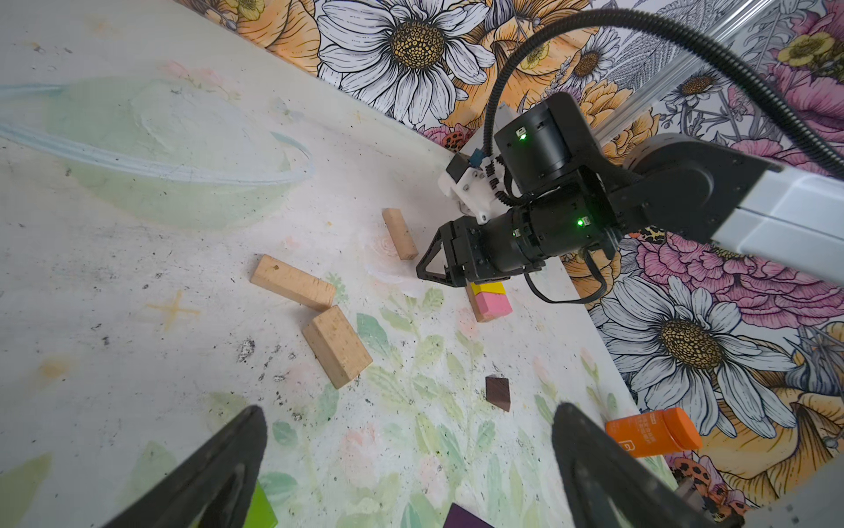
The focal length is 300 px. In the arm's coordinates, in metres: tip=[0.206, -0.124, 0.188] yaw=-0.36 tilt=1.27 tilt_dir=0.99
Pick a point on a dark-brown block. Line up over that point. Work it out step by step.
Dark-brown block: pixel (496, 383)
Going straight down, the gripper lands at: (257, 488)
Offset right in the picture ≈ 0.255 m
Offset up in the picture ≈ 0.113 m
Picture right, in the arm's axes = (cos(yaw), sin(yaw)) = (cos(-0.36), sin(-0.36)) = (0.936, -0.352)
Picture up, in the arm's axes = (-sin(yaw), cos(yaw)) = (0.352, 0.936)
Move = offset right · picture right + offset up · picture up = 0.255 · (0.936, -0.352) + 0.113 · (0.352, 0.936) = (0.278, 0.016) m
New position = tip + move = (0.206, -0.124) + (0.278, 0.016) = (0.484, -0.108) m
Length of the move = √(0.278² + 0.016²) = 0.278 m
Already lined up (within 0.02 m)? 0.278 ≥ 0.02, so no
